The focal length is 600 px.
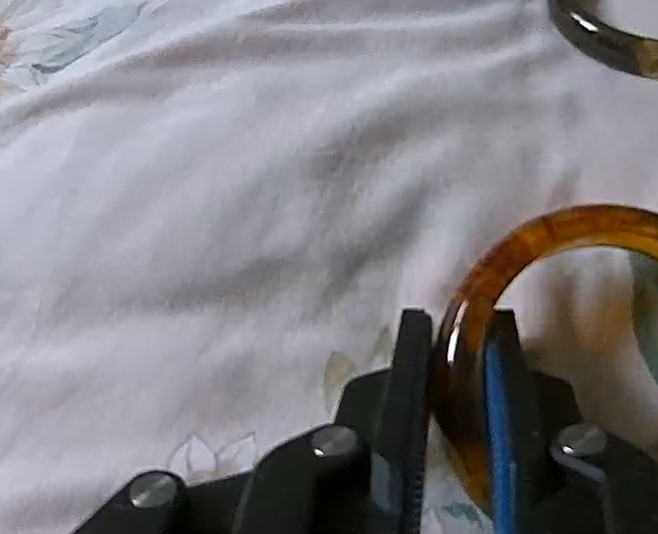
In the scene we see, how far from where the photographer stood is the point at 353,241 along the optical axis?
0.14 m

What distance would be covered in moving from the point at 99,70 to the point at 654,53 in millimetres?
189

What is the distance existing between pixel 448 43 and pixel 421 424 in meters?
0.13

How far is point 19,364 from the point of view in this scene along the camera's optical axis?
146mm

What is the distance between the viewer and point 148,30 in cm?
20.4

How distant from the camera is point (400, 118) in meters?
0.16

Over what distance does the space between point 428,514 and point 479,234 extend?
0.220 feet

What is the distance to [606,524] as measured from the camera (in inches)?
2.46

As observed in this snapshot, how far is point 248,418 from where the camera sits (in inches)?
5.08

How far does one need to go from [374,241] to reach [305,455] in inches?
2.84

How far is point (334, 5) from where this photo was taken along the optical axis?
7.53 inches

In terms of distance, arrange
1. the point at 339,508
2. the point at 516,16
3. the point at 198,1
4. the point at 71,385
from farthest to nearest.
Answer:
the point at 198,1
the point at 516,16
the point at 71,385
the point at 339,508

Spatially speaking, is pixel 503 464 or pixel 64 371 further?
pixel 64 371

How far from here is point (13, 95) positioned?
20.2 centimetres

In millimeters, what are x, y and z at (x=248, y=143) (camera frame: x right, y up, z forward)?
(-23, 34, 164)

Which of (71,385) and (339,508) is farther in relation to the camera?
(71,385)

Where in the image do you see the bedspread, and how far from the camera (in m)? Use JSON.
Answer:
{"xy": [236, 61], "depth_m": 0.183}

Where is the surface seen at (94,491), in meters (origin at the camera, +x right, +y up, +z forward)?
(-0.056, -0.053, 0.124)

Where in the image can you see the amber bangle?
(622,341)
